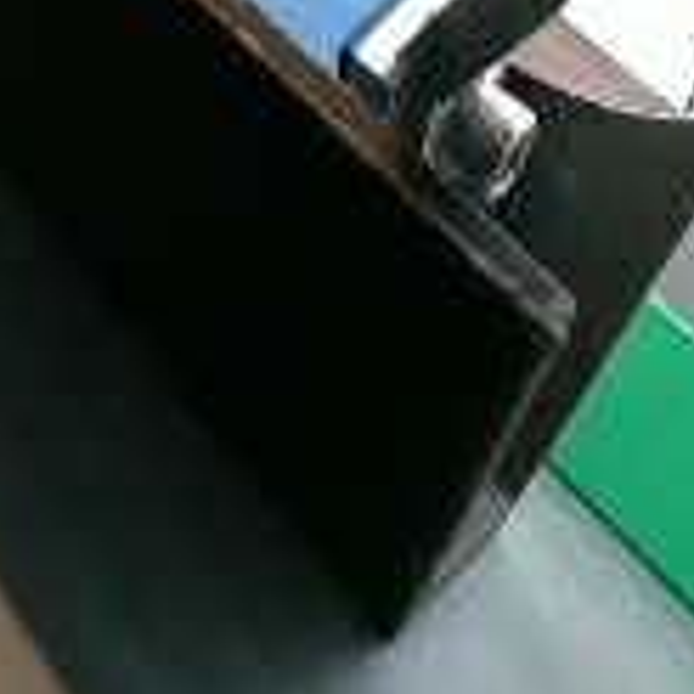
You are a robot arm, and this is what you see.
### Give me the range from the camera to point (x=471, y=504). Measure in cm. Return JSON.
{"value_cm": 9.7}

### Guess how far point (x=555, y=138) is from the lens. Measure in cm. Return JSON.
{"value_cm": 17.5}

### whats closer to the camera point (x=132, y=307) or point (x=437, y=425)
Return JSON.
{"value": "point (x=437, y=425)"}

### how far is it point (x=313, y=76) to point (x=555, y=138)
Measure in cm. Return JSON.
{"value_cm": 9.6}

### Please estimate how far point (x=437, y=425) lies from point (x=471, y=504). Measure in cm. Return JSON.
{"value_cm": 0.9}

